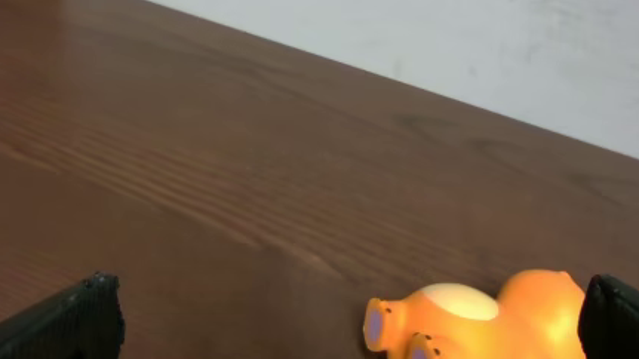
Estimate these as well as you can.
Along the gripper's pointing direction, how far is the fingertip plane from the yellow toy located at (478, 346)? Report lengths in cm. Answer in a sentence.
The approach depth from the fingertips to the yellow toy located at (478, 346) is about 8.4 centimeters.
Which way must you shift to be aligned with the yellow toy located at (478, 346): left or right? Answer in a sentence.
Relative to my fingers, the yellow toy located at (478, 346) is on my right.
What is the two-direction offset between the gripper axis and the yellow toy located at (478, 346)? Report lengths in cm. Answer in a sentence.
In the end effector's frame, pointing the fingers straight at the yellow toy located at (478, 346) calls for a shift of 6.2 centimeters right and 11.3 centimeters down.
